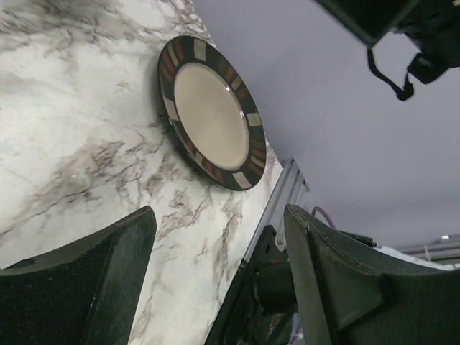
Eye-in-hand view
If I wanted my jaws lined up with the dark-rimmed plate seen at (182, 50), how far would I slide sideways? (in cm) Roughly is fine. Just the number. Count right as positive.

-6

What's the along-axis gap between the gripper tips and the dark-rimmed plate seen at (182, 50)? (in cm) Roughly is fine. Just the number.

28

